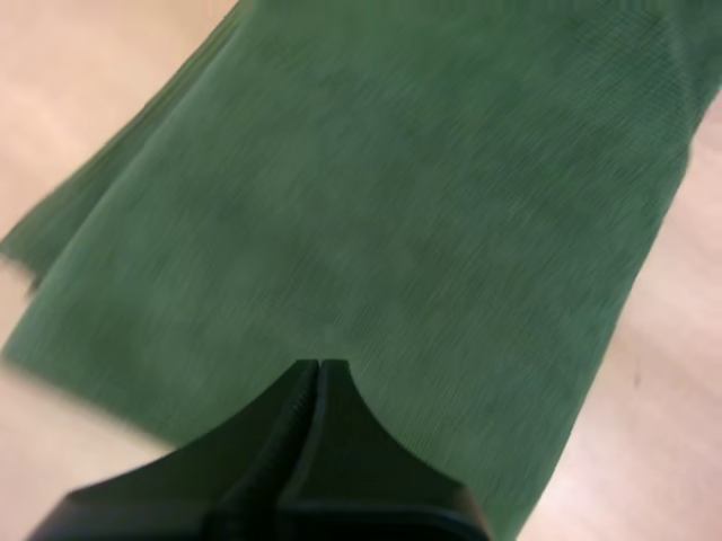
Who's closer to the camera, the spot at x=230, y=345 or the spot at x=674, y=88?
spot at x=230, y=345
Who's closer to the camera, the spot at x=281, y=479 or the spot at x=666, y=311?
spot at x=281, y=479
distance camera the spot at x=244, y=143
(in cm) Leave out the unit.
16.0
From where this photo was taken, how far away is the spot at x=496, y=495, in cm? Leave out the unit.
15.2
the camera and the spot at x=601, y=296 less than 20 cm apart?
yes
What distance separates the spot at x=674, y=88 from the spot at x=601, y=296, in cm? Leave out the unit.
8.8
